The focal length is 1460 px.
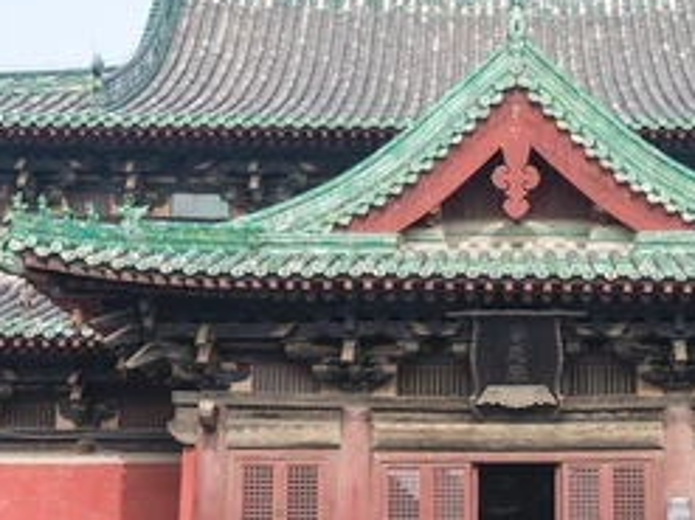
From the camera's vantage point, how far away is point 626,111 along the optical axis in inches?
916

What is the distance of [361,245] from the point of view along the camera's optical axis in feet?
60.1

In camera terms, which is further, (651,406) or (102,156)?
(102,156)

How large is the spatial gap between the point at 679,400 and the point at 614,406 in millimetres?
827

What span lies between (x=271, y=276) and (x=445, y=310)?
7.70 ft

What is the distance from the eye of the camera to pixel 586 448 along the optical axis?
18371 mm

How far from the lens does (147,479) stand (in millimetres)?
20407

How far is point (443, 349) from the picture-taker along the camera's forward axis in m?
18.7

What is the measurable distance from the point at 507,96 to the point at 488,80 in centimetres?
35

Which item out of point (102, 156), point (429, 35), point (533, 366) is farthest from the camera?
point (429, 35)

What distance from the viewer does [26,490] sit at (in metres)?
20.5

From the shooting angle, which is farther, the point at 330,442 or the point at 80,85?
the point at 80,85

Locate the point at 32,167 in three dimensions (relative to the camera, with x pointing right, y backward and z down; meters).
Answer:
(-4.74, -23.00, -1.40)

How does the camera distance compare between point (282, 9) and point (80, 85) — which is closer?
point (80, 85)

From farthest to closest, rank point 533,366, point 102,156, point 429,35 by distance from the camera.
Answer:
point 429,35 → point 102,156 → point 533,366

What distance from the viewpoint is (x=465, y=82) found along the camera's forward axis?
1894 cm

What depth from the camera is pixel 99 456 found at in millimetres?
20508

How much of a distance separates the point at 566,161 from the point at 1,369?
8.15 m

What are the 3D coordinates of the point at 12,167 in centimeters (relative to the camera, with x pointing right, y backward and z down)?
(-505, -2307, -140)

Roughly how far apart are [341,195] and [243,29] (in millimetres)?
9100

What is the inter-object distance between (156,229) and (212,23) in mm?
10061

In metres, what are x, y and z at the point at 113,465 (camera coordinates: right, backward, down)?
(-3.17, -20.45, 2.81)

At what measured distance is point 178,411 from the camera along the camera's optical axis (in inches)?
749
